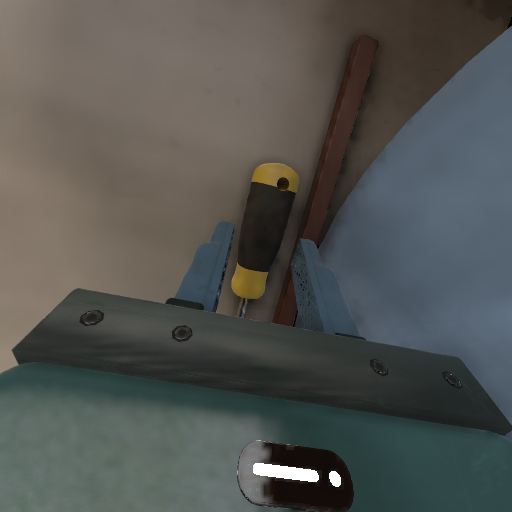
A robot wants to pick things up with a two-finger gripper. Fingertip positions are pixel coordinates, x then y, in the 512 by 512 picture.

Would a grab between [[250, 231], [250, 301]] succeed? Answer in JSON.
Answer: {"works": false, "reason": "finger_hits_object"}

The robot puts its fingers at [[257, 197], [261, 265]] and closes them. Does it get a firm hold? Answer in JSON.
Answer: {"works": false, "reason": "too_narrow"}

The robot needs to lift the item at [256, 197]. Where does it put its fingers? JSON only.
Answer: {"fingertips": [[225, 225], [291, 239]]}

